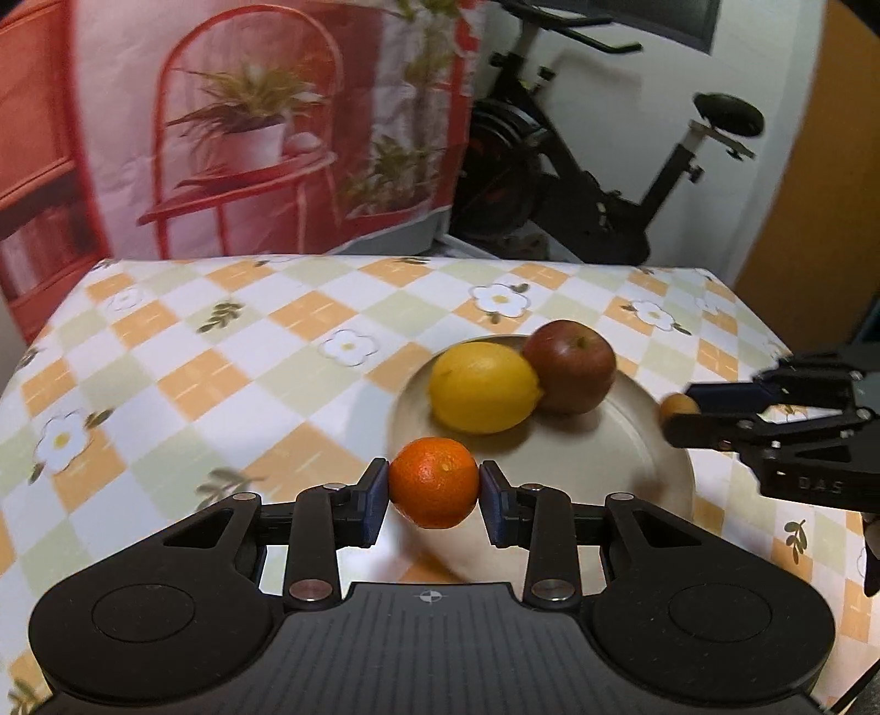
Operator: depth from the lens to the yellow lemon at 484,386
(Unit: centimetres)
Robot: 23 centimetres
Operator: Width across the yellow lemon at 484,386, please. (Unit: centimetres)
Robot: 7 centimetres
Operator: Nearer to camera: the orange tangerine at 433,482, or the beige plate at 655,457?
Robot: The orange tangerine
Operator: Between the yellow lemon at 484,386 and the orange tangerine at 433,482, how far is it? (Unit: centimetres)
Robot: 10 centimetres
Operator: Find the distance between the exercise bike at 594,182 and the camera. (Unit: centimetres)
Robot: 94 centimetres
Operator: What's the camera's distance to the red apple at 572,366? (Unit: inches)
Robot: 10 inches
